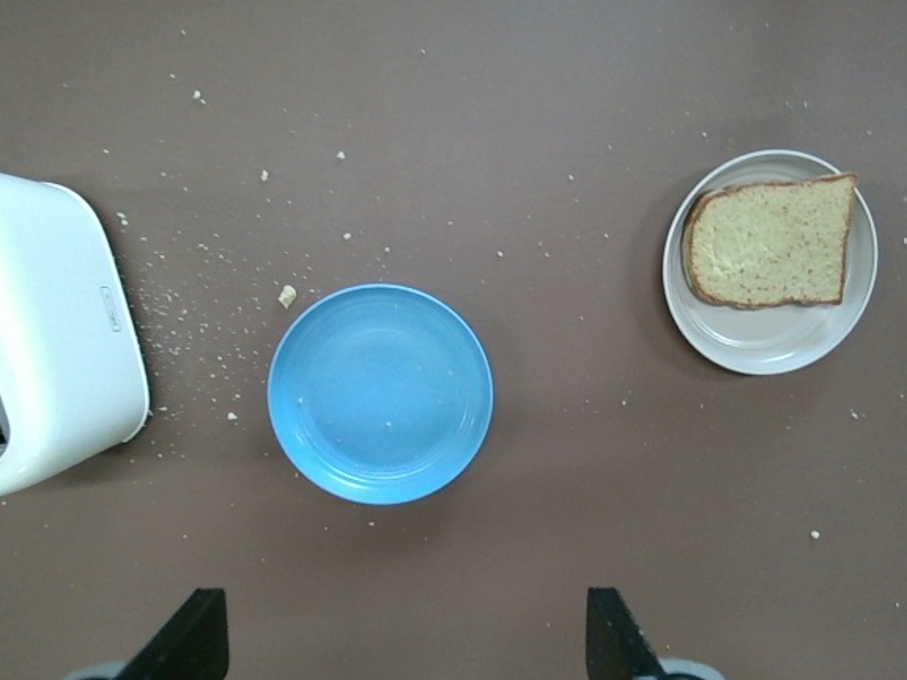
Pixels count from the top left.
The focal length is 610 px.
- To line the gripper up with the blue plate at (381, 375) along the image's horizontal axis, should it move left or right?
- left
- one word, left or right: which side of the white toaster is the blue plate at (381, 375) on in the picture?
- right
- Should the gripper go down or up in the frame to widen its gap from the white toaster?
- down
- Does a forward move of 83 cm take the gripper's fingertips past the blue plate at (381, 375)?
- yes
